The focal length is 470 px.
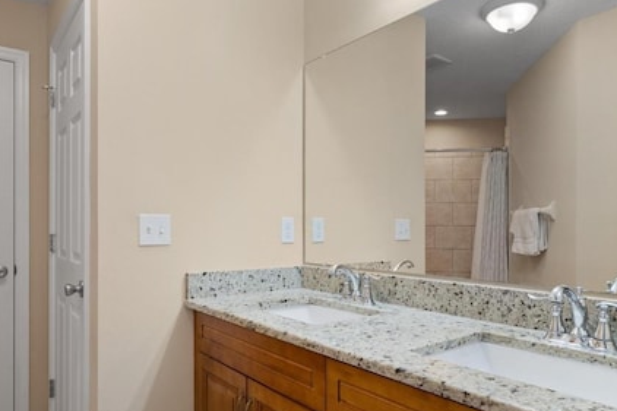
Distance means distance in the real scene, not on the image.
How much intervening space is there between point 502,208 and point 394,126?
0.59m

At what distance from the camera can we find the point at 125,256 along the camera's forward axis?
169cm

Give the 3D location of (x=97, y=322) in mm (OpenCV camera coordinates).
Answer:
(-733, 409, 1636)

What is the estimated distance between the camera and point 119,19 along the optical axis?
1.73 meters

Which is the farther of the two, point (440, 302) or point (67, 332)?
point (67, 332)

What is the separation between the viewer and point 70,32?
2.10 meters

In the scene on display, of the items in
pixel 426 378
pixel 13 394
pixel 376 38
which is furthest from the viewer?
pixel 13 394

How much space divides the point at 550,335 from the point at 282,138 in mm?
1389

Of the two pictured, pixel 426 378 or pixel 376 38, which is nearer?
pixel 426 378

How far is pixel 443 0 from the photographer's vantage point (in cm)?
166

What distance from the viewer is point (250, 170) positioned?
205 cm

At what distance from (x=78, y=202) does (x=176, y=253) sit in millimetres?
482

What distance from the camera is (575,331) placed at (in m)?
1.13

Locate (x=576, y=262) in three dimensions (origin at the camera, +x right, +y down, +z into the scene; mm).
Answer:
(732, 157, 1266)

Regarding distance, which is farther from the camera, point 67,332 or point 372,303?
point 67,332

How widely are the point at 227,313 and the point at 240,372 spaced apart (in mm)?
194

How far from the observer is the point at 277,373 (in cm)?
133

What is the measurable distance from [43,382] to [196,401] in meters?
1.34

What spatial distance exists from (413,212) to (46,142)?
207 centimetres

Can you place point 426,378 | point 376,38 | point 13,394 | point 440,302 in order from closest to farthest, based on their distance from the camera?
point 426,378 → point 440,302 → point 376,38 → point 13,394

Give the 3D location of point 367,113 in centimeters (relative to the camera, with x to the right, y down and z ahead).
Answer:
(26, -39, 204)

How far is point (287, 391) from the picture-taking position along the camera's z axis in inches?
50.8

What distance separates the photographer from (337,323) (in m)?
1.39
